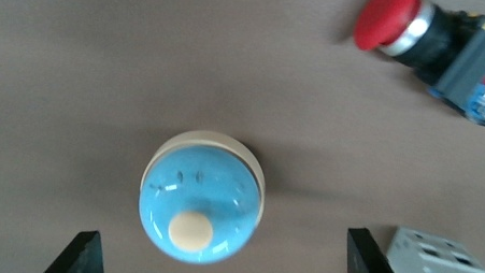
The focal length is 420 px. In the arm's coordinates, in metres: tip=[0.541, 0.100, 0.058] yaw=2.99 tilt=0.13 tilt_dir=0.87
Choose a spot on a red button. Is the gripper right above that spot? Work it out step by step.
Red button: at (384, 18)
Where the gripper would land: (230, 206)
Offset right in the image ≈ 0.065 m
Offset up in the image ≈ 0.083 m
Image right, in the arm's axes = (cos(yaw), sin(yaw)) = (cos(2.99), sin(2.99)) = (-0.989, 0.151)
Image up, in the arm's axes = (-sin(yaw), cos(yaw)) = (-0.151, -0.989)
Move = offset right × image right + offset up × image up = 0.065 × (-0.989, 0.151) + 0.083 × (-0.151, -0.989) = (-0.077, -0.072) m
New position = tip + move = (0.541, 0.100) + (-0.077, -0.072) = (0.464, 0.028) m
Distance to move = √((-0.077)² + (-0.072)²) = 0.105 m
Lined up (within 0.02 m)? 0.105 ≥ 0.02, so no
